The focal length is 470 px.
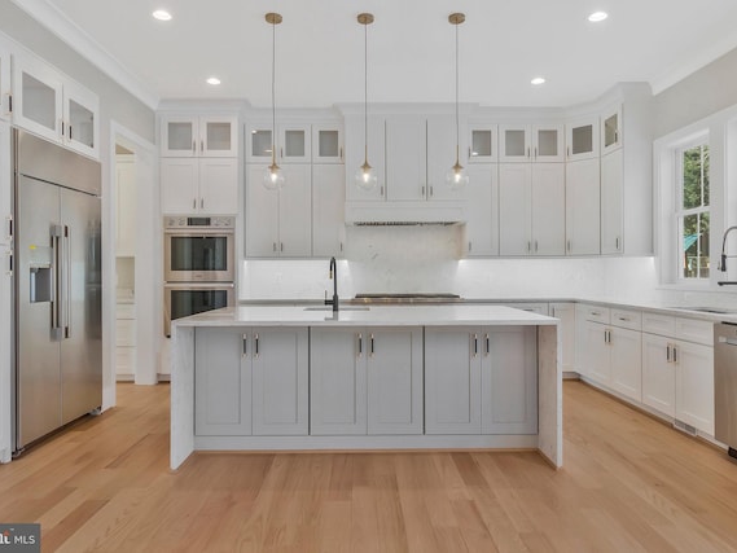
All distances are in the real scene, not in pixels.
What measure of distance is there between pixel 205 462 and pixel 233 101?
3.68 m

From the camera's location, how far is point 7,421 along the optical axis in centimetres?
288

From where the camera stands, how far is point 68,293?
136 inches

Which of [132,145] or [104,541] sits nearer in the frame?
[104,541]

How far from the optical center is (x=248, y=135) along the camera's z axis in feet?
17.2

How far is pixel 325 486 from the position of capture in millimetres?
2588

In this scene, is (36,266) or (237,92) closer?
(36,266)

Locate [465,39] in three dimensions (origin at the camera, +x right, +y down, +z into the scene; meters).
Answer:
(0.75, -1.84, 3.68)

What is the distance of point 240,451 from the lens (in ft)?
10.1

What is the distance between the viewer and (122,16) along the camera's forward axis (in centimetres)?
332

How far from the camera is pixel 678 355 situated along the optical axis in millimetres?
3477

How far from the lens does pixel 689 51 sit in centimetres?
391

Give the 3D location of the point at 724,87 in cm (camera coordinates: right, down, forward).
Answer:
(280, -149, 374)

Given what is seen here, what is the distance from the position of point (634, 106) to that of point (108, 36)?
187 inches

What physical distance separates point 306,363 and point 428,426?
89 cm

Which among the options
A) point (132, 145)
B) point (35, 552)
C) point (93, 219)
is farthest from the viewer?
point (132, 145)

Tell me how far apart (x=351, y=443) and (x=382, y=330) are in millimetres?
762

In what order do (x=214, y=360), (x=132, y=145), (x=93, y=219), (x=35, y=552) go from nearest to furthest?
1. (x=35, y=552)
2. (x=214, y=360)
3. (x=93, y=219)
4. (x=132, y=145)

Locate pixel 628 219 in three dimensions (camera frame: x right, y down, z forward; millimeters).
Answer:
(2579, -565, 4698)

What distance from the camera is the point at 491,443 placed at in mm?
3094

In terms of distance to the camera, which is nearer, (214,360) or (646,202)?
(214,360)

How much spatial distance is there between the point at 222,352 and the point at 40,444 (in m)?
1.46

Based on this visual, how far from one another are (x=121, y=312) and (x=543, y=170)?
491 cm
